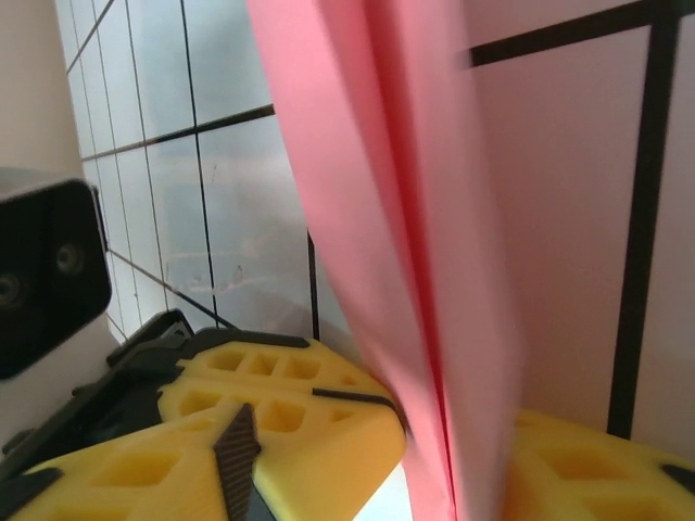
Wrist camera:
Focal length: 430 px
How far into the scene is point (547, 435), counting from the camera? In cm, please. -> The depth is 7.2 cm.
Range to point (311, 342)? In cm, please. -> Around 13.9 cm.
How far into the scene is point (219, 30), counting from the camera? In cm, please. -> 17.7 cm from the camera.
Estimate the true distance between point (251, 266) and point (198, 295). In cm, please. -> ~8.2 cm
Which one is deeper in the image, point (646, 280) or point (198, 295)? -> Point (198, 295) is the farther one.
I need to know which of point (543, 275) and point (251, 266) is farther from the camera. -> That's point (251, 266).
